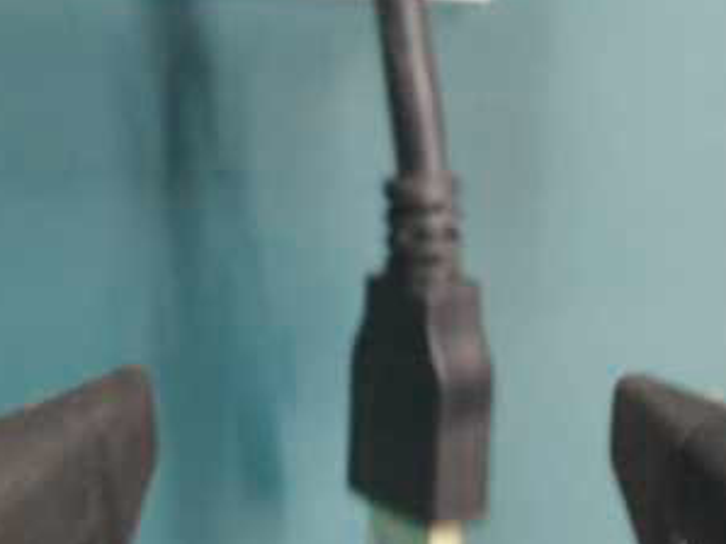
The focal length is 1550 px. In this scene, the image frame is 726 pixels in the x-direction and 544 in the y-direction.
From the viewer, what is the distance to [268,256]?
19.5 centimetres

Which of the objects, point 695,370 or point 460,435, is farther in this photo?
point 695,370

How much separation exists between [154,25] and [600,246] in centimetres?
6.3

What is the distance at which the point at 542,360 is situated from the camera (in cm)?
20.1

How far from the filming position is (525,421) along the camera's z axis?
20.1 cm

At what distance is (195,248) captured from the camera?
193mm

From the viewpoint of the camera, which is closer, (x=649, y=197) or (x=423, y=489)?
(x=423, y=489)

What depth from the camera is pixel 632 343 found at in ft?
0.664

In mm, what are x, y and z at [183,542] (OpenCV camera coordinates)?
(-23, 35, 196)

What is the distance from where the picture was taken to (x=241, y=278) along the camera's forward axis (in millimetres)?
194

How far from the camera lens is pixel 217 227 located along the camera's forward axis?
193 mm

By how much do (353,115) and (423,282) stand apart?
0.037m

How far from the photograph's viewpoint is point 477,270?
0.198m

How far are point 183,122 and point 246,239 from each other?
0.054 feet

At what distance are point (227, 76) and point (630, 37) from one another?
5.2 centimetres

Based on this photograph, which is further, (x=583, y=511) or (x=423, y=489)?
(x=583, y=511)

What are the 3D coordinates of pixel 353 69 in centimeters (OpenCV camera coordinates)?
(-0.1, -2.5, 19.4)

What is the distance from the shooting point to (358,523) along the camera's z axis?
0.199 m

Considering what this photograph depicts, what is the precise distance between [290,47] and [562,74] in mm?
35

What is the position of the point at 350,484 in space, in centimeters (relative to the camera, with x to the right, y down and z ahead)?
(-0.1, 2.5, 18.1)
